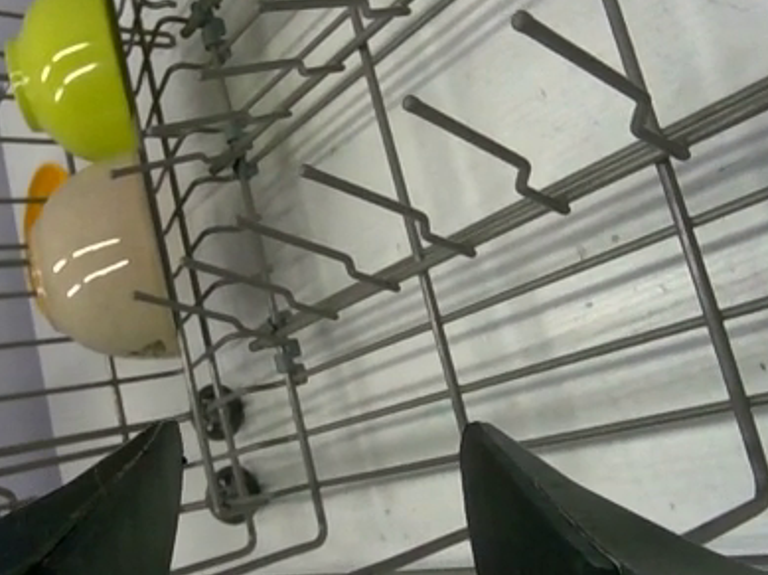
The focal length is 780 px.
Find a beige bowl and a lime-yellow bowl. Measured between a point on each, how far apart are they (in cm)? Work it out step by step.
Beige bowl: pixel (99, 259), depth ~ 37.2 cm
Lime-yellow bowl: pixel (72, 62), depth ~ 39.4 cm
Gap in the image plane ~ 10.5 cm
Depth gap = 39.4 - 37.2 = 2.2 cm
Straight-line distance = sqrt(gap in the image plane**2 + depth gap**2) = sqrt(10.5**2 + 2.2**2) = 10.7 cm
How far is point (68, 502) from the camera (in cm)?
10.0
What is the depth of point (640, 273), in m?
0.271
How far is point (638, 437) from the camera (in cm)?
28.2
